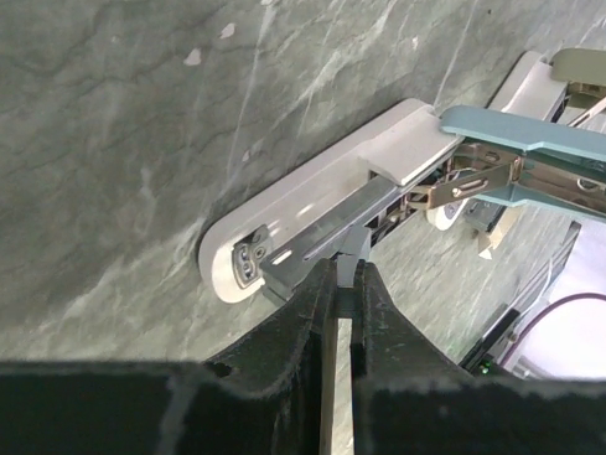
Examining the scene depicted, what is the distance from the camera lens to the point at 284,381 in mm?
69

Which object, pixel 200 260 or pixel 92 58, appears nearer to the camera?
pixel 92 58

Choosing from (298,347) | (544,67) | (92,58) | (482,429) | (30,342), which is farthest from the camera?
(544,67)

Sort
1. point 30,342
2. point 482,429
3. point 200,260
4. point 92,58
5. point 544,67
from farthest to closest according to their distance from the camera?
point 544,67 > point 200,260 > point 30,342 > point 92,58 > point 482,429

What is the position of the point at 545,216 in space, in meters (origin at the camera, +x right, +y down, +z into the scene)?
(0.240, -0.011, 0.503)

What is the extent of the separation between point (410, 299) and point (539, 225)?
0.251m

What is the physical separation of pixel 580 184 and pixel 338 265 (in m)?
0.095

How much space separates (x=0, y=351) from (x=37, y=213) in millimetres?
35

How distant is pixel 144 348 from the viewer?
0.164 meters

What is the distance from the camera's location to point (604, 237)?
2.219 feet

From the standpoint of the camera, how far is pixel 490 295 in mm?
472

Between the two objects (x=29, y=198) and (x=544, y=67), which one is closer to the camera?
(x=29, y=198)

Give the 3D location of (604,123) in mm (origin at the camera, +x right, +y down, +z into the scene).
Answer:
(308, -106, 508)

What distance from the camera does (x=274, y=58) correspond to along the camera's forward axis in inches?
5.62

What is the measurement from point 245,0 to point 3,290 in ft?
0.273

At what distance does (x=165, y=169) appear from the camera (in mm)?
136

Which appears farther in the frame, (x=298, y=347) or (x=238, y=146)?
(x=238, y=146)

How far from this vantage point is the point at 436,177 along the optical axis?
0.183 metres

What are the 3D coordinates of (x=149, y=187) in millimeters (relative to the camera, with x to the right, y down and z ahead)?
(-37, -10, 135)

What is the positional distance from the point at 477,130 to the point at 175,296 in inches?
4.35

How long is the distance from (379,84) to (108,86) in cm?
9.8

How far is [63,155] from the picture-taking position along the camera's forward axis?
0.115 metres

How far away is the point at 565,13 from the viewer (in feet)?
0.919
